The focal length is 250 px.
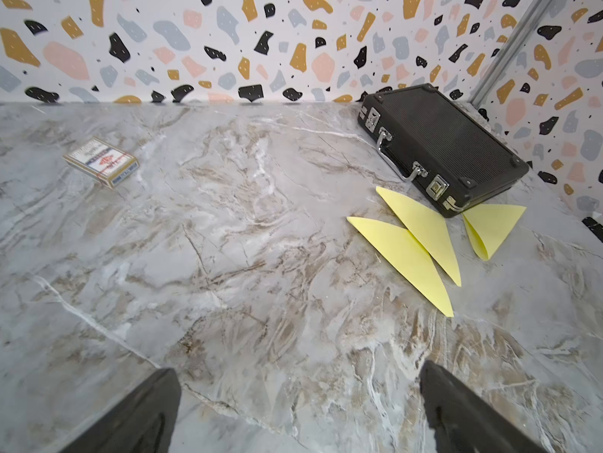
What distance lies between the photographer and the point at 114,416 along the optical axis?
2.72 inches

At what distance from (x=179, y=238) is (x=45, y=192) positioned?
20.4 centimetres

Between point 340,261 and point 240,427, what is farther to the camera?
point 340,261

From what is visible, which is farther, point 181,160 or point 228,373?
point 181,160

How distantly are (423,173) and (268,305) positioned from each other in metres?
0.361

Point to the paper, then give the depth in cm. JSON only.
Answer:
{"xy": [401, 255], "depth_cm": 40.8}

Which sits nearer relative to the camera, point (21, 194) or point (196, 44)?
point (21, 194)

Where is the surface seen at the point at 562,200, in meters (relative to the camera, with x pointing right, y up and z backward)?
(0.633, 0.059, -0.617)

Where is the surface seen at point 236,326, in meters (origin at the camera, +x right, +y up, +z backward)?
(-0.081, -0.117, -0.313)

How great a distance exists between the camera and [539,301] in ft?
1.353

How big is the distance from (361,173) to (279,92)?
28.3 cm

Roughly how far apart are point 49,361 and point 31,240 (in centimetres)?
15.5

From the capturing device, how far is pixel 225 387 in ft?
0.910

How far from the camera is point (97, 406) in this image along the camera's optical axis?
251 mm

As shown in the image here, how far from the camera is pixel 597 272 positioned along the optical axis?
0.469 metres

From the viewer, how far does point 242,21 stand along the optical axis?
47.9 centimetres

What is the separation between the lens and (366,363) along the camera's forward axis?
316 mm

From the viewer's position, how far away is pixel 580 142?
0.576m
